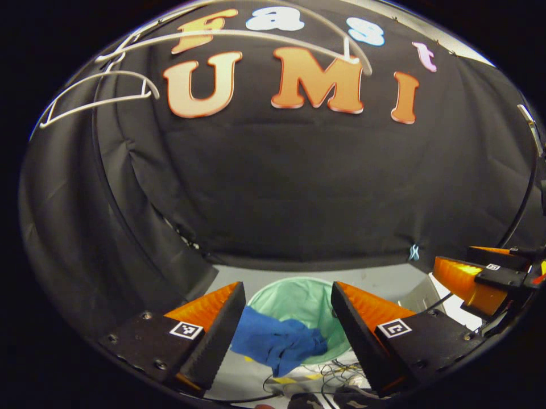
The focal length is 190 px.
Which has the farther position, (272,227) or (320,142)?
(272,227)

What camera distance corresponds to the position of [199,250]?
3.517ft

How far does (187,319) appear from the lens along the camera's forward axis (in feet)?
0.263

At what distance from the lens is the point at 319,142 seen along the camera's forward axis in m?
0.621

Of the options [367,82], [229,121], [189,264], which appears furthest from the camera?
[189,264]

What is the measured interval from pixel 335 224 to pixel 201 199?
687 millimetres

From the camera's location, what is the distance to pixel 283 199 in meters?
0.816

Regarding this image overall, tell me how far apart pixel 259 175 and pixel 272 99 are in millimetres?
356

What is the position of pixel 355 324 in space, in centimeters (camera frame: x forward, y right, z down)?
(7.8, 4.7, 8.2)

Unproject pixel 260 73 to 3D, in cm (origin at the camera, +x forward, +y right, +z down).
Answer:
(48.0, -5.9, -52.2)

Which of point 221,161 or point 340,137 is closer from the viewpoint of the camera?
point 340,137

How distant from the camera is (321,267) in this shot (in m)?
1.047

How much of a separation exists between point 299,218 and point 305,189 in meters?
0.188

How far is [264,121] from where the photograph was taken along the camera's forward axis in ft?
1.989

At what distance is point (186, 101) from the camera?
0.550 m

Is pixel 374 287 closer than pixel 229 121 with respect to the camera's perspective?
No

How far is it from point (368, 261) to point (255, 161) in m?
0.980

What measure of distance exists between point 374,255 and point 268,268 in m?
0.697

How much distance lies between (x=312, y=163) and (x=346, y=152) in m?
0.143

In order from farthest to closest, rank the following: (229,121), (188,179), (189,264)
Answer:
(189,264) > (188,179) > (229,121)

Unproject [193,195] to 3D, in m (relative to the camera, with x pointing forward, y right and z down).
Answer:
(0.863, -0.404, -0.054)

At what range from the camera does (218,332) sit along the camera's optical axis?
0.248ft

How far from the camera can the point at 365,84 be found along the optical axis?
0.431m
